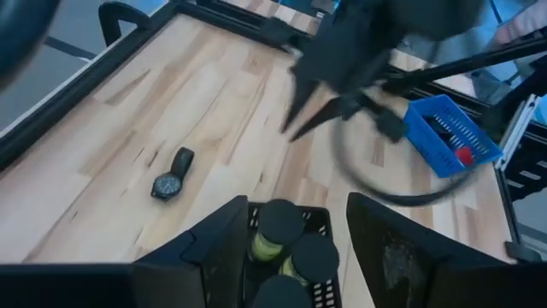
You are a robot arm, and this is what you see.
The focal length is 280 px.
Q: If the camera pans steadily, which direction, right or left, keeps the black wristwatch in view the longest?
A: Left
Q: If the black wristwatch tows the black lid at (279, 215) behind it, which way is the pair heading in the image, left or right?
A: Left
